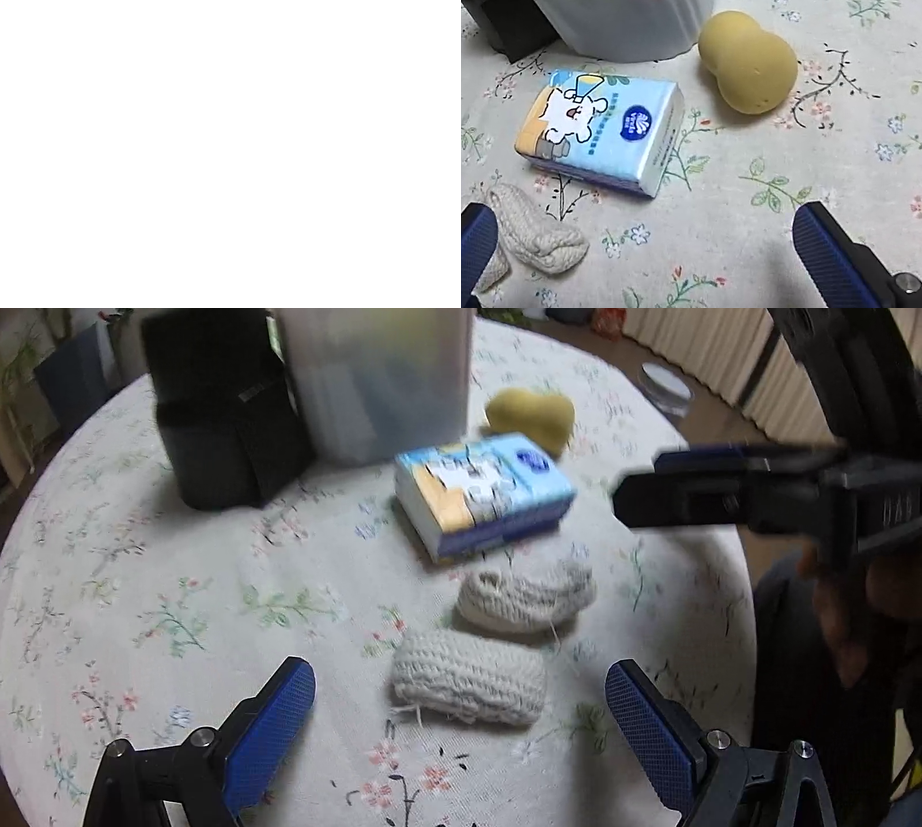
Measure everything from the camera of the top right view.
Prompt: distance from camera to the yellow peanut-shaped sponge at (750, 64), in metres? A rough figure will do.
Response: Roughly 0.15 m

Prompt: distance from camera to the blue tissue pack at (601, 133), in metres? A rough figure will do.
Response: Roughly 0.17 m

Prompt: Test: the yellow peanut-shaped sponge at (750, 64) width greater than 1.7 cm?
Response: Yep

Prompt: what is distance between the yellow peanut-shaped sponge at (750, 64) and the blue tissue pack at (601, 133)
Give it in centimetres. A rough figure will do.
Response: Roughly 7 cm

